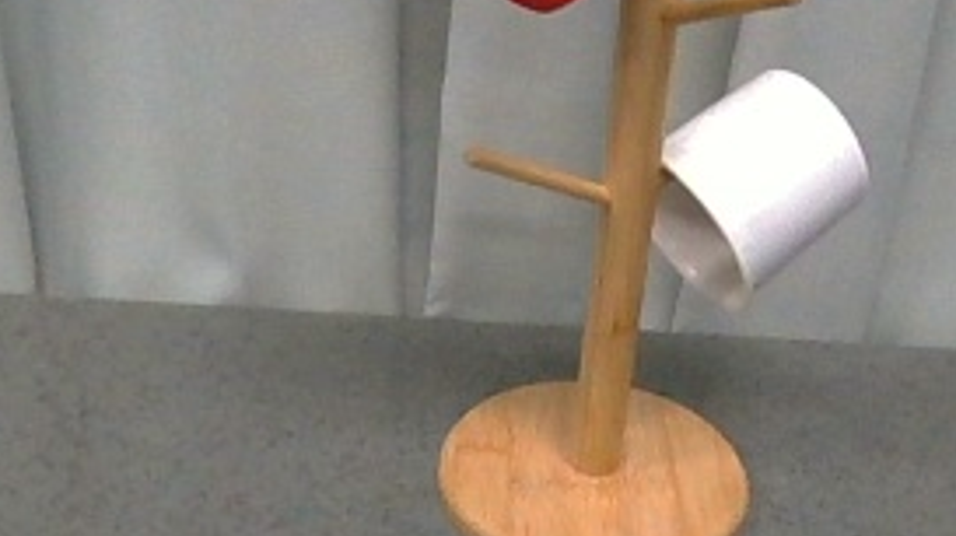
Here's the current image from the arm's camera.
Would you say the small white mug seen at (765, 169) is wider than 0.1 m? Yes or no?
no
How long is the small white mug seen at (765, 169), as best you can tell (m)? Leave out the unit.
0.089
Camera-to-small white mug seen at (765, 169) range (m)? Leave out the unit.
0.507
